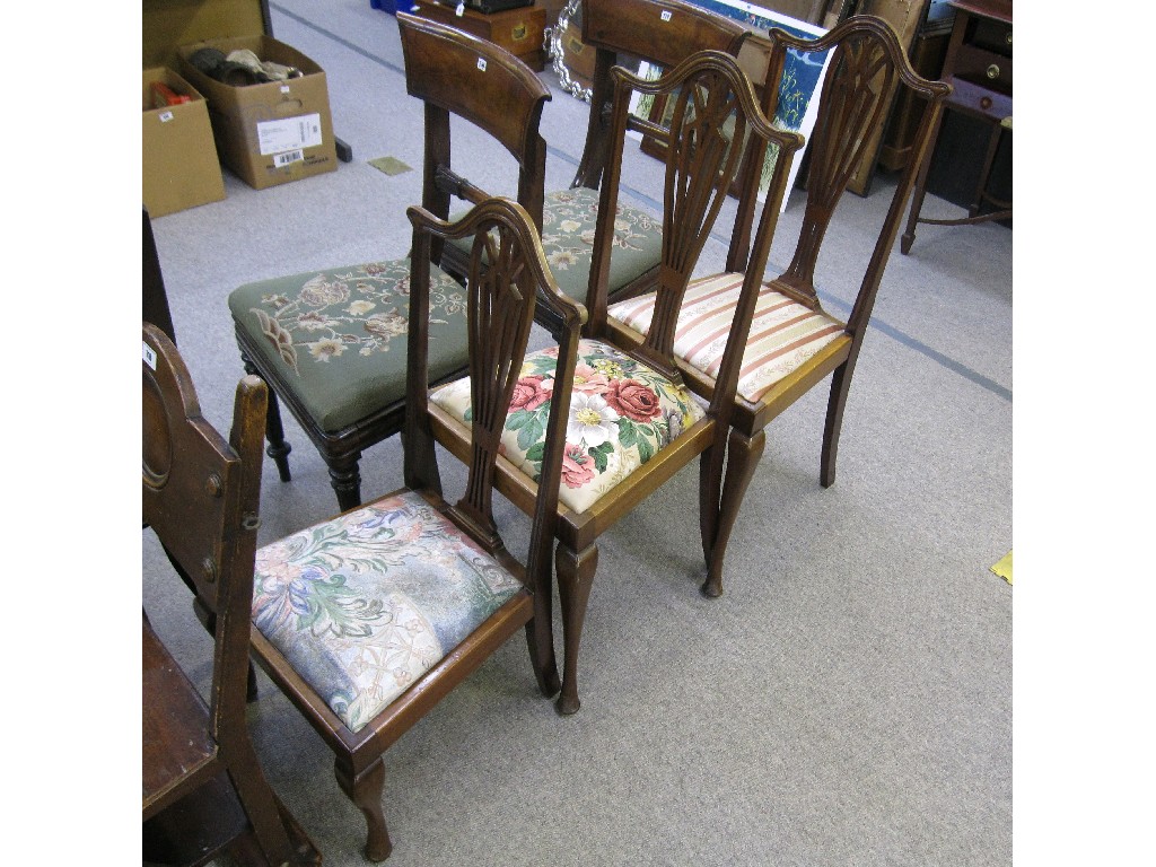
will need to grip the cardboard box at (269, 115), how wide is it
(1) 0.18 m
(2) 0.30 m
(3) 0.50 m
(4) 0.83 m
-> 2
